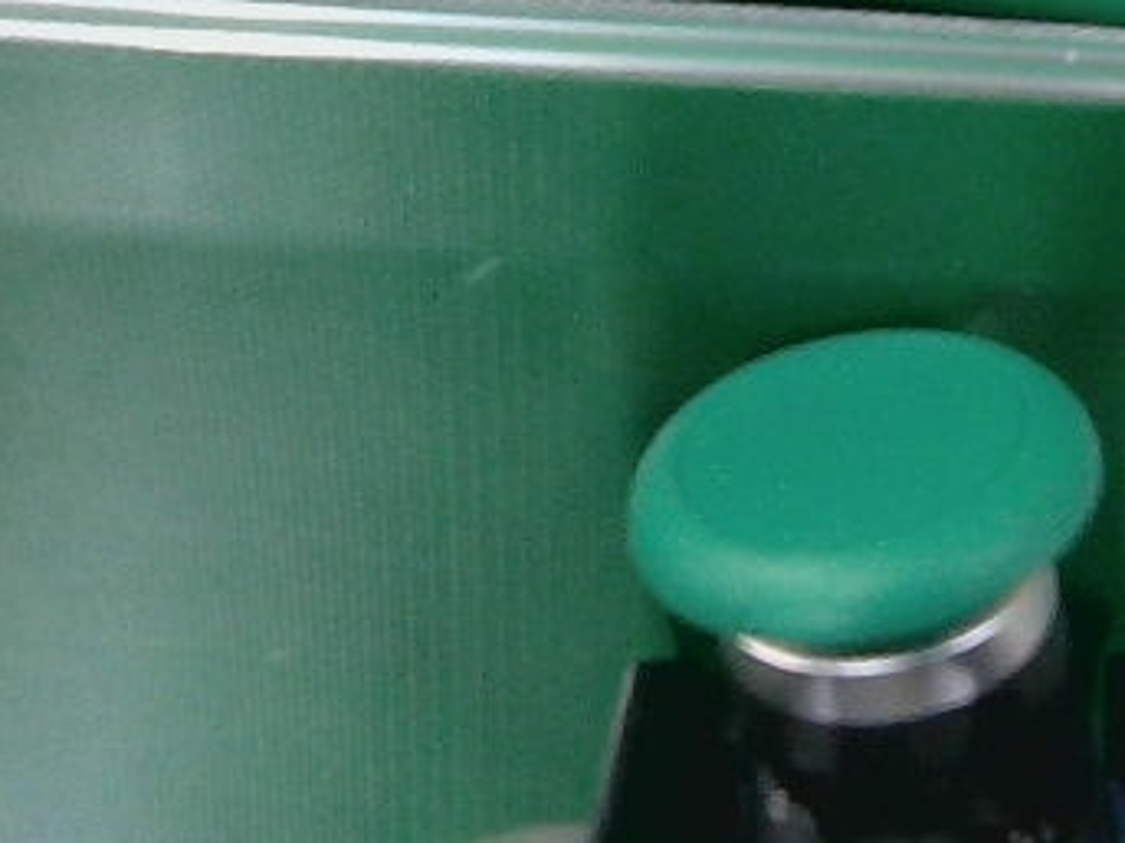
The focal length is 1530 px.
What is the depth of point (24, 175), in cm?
13.6
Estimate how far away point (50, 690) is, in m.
0.152
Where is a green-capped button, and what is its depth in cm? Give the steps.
Location: (844, 496)
Opposite edges: (634, 492), (1097, 492)
Size in the image = 1097 - 634 = 463 px
Physical size ≈ 3.8 cm
Depth = focal length · physical size / size in the image = 1530 · 3.8 / 463 = 12.6 cm
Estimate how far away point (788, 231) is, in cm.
13.7
